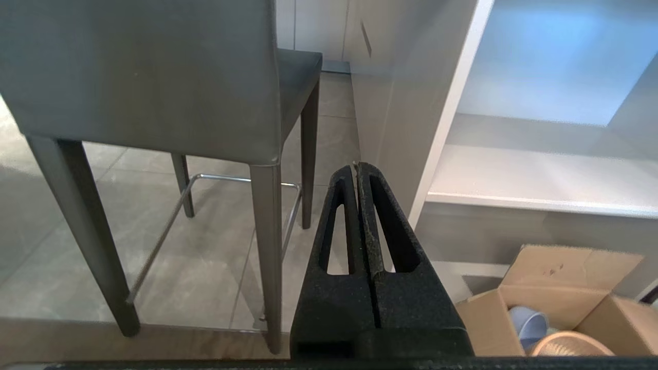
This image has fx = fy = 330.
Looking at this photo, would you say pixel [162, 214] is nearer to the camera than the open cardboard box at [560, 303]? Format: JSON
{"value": false}

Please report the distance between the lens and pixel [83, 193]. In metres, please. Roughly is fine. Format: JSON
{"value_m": 0.58}

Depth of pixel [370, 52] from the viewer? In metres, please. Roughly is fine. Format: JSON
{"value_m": 1.31}

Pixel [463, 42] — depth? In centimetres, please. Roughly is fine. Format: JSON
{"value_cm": 42}

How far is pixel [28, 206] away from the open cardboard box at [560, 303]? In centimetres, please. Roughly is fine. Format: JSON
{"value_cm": 164}

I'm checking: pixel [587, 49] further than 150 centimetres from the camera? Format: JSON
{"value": false}

